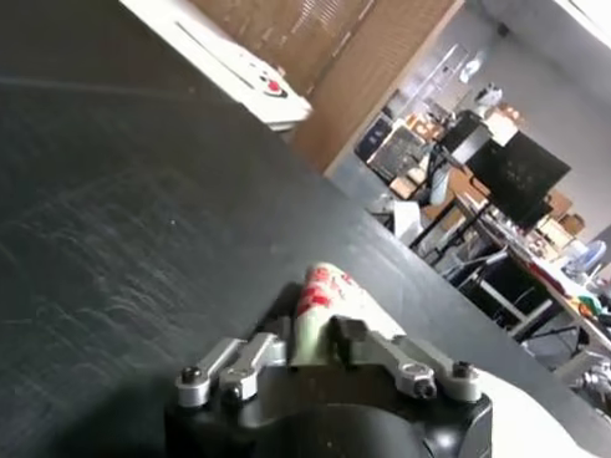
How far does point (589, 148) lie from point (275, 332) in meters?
7.829

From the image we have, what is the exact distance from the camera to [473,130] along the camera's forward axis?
2.861 metres

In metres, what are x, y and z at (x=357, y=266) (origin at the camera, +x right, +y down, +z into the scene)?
(0.051, 0.037, 0.406)

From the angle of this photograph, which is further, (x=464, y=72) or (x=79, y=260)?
(x=464, y=72)

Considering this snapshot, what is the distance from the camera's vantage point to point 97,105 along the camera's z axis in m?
0.304

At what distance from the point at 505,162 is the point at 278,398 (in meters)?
2.283

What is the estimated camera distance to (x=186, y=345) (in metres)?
0.185

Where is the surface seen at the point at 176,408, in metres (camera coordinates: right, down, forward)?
(-0.048, 0.066, 0.149)

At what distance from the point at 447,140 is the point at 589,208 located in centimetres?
517.9

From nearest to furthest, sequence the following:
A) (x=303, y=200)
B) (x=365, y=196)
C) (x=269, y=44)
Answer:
1. (x=303, y=200)
2. (x=269, y=44)
3. (x=365, y=196)

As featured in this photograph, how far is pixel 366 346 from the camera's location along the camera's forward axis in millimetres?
207

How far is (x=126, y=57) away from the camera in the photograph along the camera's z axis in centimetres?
42.9

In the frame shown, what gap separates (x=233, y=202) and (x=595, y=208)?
7971 mm

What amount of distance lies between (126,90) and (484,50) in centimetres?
731.0

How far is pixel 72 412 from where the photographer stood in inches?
5.18

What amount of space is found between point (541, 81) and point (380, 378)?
7.584m

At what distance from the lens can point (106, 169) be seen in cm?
24.7

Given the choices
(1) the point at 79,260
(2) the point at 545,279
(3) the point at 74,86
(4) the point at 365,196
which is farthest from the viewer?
(4) the point at 365,196

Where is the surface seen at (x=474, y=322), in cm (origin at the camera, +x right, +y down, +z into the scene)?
(21.6, 12.0, 52.5)

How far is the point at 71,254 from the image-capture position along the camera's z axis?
180 millimetres

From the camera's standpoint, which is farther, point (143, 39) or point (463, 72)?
point (463, 72)

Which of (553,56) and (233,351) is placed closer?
(233,351)

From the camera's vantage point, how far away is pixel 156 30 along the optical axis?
62.3 centimetres
